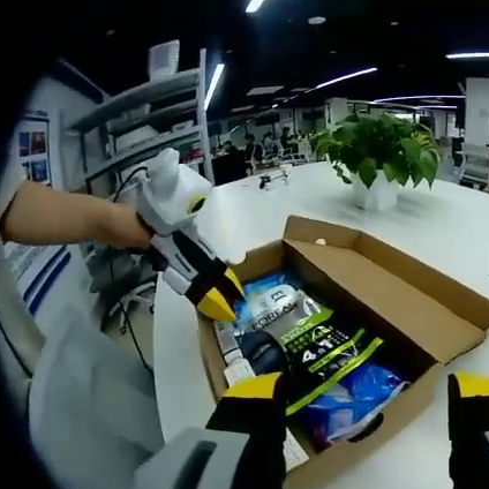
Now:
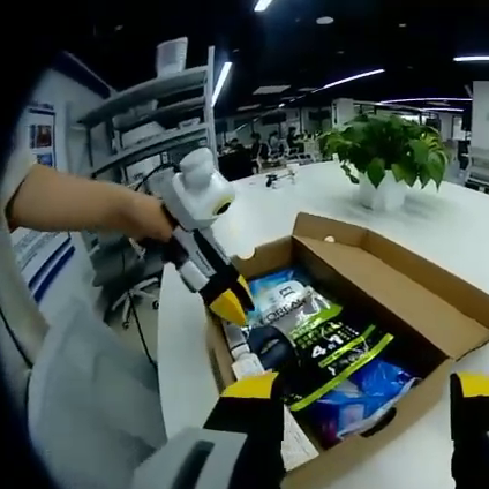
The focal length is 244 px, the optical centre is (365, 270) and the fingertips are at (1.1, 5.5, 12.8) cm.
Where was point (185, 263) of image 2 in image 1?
[166, 269]
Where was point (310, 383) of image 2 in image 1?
[301, 388]
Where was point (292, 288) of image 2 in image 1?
[283, 292]
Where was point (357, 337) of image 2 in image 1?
[347, 341]
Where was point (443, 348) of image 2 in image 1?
[432, 352]
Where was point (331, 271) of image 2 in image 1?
[321, 275]
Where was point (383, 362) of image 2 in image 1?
[373, 366]
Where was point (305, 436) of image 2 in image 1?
[295, 440]
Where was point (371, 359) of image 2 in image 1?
[361, 363]
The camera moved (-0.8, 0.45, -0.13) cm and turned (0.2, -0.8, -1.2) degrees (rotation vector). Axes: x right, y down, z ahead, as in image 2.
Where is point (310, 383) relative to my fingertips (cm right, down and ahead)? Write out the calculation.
Same point in image 1: (301, 388)
Lens distortion: too large to triangulate
Estimated depth ~ 18.8 cm
Right of the camera ~ -4.6 cm
Down from the camera ~ 9.6 cm
Offset = (right, down, depth) - fingertips = (-4.6, 9.6, 18.8) - (1.1, 5.5, 12.8) = (-5.7, 4.1, 6.0) cm
Between the fingers? no
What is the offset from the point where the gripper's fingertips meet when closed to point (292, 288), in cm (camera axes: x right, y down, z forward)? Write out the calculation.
Same point in image 1: (283, 292)
Lens distortion: small
With the camera's turn undone = (283, 292) rotated by (-0.2, 0.8, 1.2) degrees = (286, 291)
Shift in x = 286 - 292 = -6 px, too small to triangulate
Estimated depth ~ 33.5 cm
Right of the camera ~ -10.4 cm
Down from the camera ~ 2.6 cm
Offset = (right, down, depth) - fingertips = (-10.4, 2.6, 33.5) - (1.1, 5.5, 12.8) = (-11.5, -2.9, 20.7) cm
Between the fingers? no
